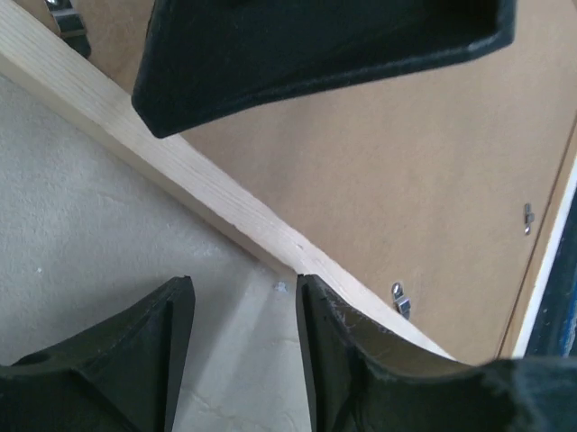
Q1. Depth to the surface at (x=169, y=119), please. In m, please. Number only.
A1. 0.089

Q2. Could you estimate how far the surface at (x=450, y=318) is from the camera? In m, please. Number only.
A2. 0.238

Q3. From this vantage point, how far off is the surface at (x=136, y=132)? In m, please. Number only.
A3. 0.122

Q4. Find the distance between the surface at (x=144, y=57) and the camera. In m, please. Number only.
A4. 0.080

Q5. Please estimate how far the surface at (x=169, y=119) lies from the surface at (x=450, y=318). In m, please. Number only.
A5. 0.212

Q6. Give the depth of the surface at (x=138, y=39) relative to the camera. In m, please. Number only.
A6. 0.133

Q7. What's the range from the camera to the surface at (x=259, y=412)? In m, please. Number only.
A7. 0.170

